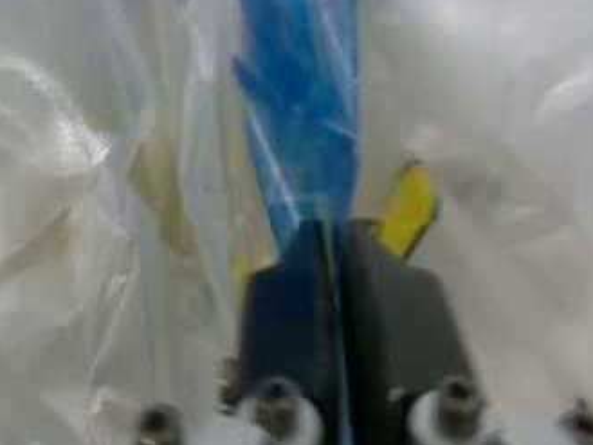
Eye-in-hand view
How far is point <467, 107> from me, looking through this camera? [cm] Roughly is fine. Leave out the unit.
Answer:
24
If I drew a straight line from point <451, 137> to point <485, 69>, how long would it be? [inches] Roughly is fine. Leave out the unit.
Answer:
1
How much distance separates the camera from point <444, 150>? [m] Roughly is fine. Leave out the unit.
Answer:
0.24
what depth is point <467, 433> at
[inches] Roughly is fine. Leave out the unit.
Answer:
3
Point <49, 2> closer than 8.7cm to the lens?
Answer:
No.
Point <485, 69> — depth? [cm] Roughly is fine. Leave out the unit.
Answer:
23
